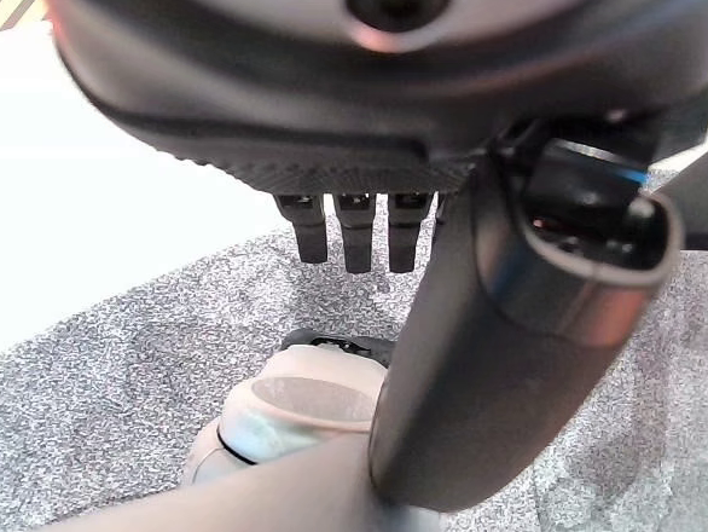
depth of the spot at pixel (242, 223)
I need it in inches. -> 19.4 inches
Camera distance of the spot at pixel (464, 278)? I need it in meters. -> 0.055 meters
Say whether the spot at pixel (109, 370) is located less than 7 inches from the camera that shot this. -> no
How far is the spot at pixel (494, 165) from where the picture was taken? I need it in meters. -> 0.051 meters
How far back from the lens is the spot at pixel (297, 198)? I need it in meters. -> 0.127 meters
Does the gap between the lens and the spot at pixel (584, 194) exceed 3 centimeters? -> yes
